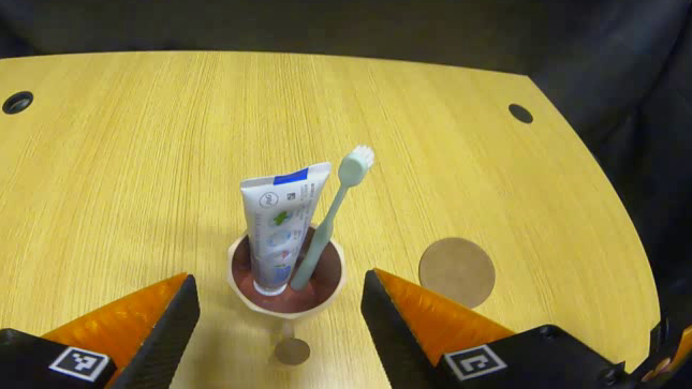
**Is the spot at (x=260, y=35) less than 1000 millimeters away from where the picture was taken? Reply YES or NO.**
YES

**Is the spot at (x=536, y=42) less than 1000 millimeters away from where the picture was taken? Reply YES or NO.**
YES

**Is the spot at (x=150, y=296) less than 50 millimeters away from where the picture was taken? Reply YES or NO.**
NO

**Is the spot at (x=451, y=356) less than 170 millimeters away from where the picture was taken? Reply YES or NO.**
YES

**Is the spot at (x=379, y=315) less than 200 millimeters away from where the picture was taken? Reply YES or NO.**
YES

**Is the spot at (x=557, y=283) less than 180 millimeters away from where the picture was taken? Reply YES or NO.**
NO

